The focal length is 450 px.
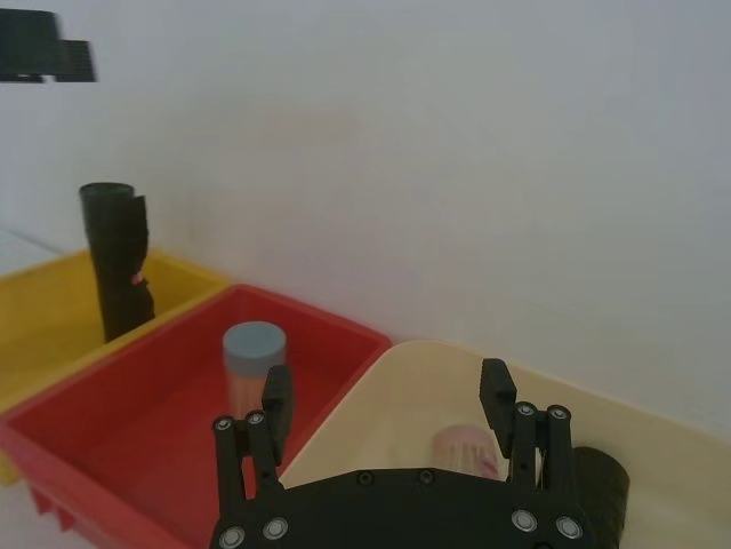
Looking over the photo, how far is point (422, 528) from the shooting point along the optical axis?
0.324 ft

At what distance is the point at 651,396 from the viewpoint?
352 millimetres

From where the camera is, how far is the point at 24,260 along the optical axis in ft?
1.942

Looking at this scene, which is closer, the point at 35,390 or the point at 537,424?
the point at 537,424

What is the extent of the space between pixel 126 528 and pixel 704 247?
39.1 centimetres

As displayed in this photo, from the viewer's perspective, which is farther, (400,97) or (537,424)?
(400,97)

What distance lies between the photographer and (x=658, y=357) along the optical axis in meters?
0.341

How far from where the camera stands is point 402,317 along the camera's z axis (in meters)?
0.426

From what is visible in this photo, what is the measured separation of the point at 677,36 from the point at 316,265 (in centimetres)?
32.6

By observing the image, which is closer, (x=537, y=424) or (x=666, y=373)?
(x=537, y=424)

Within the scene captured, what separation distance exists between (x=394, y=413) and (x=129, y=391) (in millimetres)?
225

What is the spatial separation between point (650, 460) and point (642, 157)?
23.7 cm

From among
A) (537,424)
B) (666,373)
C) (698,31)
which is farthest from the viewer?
(666,373)

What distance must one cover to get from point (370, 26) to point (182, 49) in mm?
200

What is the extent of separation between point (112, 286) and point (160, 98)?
0.650ft

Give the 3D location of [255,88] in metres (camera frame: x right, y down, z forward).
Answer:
(-0.101, -0.169, 0.411)

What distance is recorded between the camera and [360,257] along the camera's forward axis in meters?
0.424

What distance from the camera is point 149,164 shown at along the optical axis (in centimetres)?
50.0

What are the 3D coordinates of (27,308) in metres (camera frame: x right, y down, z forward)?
(-0.339, 0.035, 0.448)

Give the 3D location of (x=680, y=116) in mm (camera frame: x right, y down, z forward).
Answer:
(201, -101, 285)

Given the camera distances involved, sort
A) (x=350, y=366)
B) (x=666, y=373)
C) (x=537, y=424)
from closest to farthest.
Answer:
(x=537, y=424)
(x=666, y=373)
(x=350, y=366)

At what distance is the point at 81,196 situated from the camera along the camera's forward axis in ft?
1.279

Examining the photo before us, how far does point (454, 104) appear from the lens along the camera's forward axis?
0.342 metres
